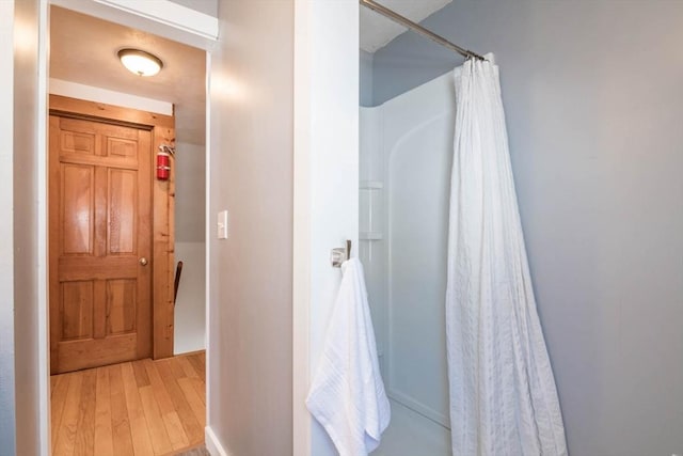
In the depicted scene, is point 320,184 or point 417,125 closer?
point 320,184

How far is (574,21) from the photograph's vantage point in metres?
1.30

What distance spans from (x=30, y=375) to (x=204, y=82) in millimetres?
2148

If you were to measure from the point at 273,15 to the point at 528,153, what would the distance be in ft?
3.98

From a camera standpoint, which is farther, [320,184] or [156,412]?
[156,412]

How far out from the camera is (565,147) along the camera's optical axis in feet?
4.37

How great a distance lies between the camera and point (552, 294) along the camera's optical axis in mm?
1366

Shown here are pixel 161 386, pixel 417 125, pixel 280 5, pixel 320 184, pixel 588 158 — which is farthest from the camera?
pixel 161 386

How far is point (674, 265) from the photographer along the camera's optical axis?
1.07 meters

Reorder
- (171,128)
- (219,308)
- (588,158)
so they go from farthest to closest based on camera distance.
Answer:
(171,128) > (219,308) > (588,158)

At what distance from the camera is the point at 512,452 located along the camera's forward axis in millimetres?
1251

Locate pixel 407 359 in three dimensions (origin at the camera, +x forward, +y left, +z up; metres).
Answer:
(1.94, -0.40, -0.81)

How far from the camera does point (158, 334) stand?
2.83 meters

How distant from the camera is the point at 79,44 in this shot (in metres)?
1.94

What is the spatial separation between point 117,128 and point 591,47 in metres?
3.24

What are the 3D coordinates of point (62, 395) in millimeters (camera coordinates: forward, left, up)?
(2166, 1919, -1152)

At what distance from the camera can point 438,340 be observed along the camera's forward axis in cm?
178

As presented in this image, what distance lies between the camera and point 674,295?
1064mm

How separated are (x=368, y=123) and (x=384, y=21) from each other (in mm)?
598

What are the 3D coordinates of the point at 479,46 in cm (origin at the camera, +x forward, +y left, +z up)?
(162, -71, 94)

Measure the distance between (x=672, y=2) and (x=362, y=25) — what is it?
1.44m

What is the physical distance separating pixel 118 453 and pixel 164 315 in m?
1.38
